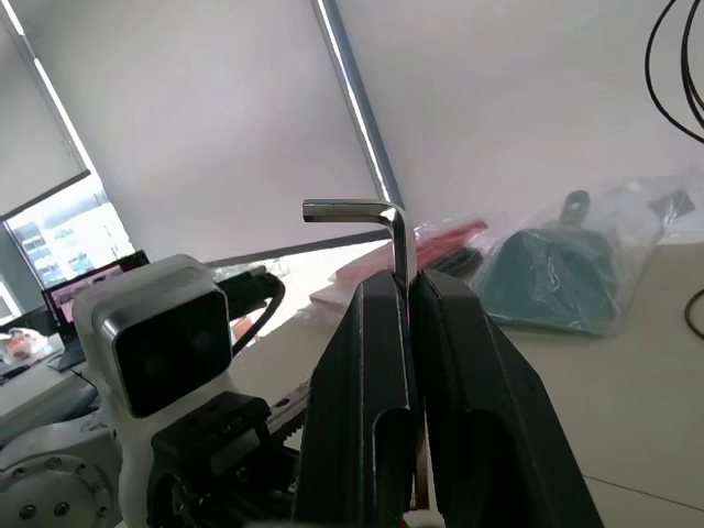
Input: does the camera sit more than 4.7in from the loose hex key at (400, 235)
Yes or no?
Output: no
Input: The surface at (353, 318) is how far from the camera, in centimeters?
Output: approx. 7.6cm
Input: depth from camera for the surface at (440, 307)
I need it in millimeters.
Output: approx. 75mm
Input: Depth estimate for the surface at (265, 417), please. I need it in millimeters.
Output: approx. 158mm
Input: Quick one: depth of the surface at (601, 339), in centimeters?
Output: approx. 41.5cm
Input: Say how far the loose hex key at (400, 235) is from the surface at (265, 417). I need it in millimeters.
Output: approx. 97mm
